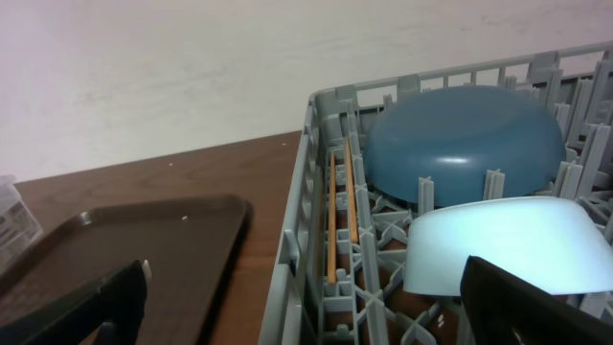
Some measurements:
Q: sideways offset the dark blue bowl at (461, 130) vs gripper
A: 5.7 in to the right
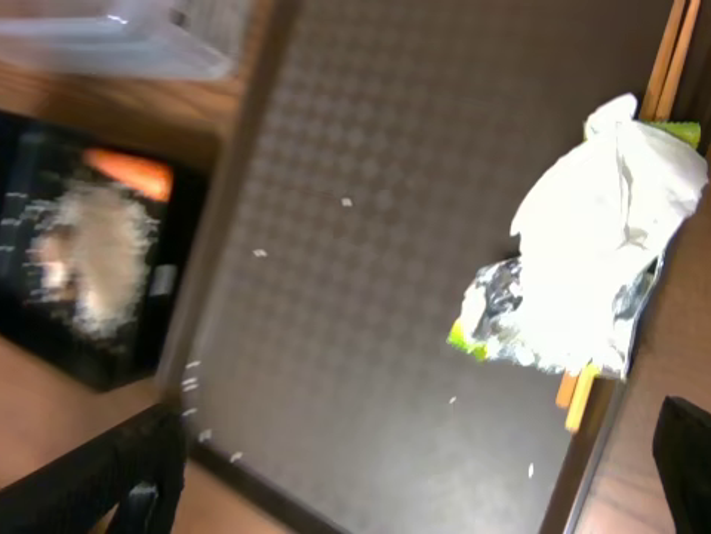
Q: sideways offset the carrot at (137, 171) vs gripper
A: 8.6 in to the left
